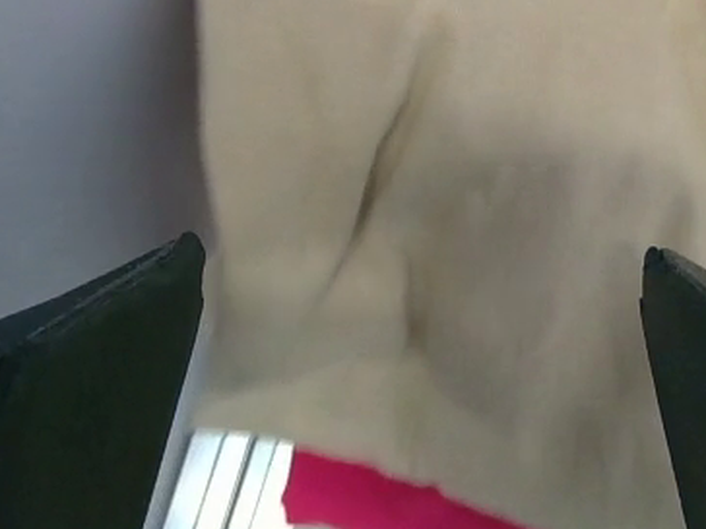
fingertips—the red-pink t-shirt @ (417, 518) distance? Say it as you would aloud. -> thirteen centimetres
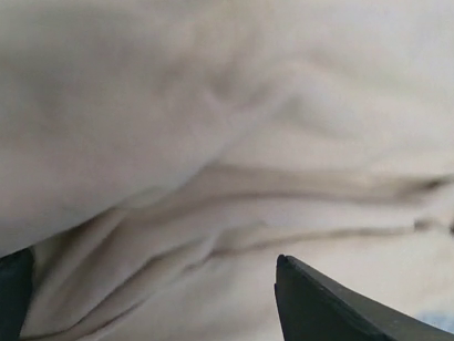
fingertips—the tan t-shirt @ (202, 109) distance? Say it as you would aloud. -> six centimetres
